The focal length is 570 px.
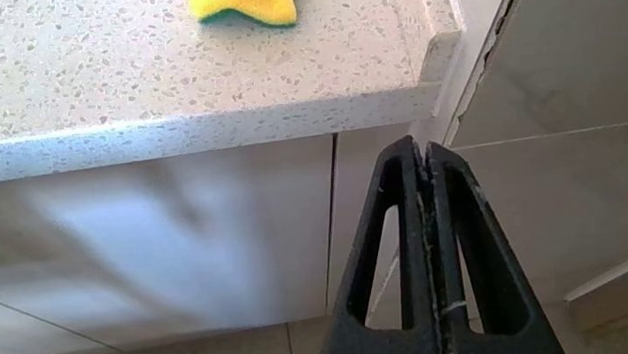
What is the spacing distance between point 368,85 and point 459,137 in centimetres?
7.8

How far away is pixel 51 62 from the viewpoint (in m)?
0.326

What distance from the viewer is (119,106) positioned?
31.5 cm

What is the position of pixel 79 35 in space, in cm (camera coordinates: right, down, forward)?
(-13.0, -7.9, 33.2)

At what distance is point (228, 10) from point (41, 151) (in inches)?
5.07

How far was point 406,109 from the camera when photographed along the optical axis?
1.115 feet

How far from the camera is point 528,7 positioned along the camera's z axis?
235mm

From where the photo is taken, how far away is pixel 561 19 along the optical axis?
247 millimetres

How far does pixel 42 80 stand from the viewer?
1.055ft

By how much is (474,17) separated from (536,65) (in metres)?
0.046

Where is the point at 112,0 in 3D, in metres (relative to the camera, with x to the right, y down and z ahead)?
(-0.115, -0.102, 0.341)

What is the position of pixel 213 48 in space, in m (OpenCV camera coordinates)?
(-0.055, -0.072, 0.327)

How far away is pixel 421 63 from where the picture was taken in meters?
0.302

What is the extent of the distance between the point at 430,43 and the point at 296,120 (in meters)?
0.089

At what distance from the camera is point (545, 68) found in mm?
289

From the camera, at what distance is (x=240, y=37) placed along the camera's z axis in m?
0.329
